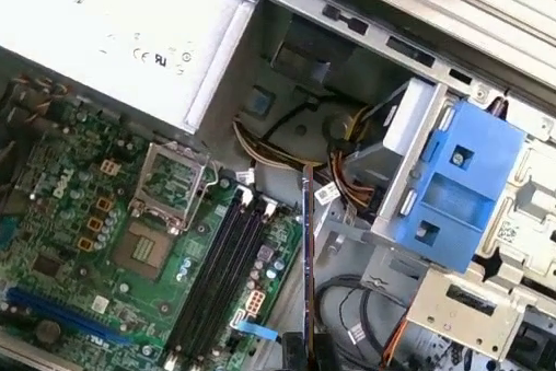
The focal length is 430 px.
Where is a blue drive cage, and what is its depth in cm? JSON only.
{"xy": [459, 180], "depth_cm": 22.2}
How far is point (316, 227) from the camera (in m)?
0.377
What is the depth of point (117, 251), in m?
0.363
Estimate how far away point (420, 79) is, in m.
0.230
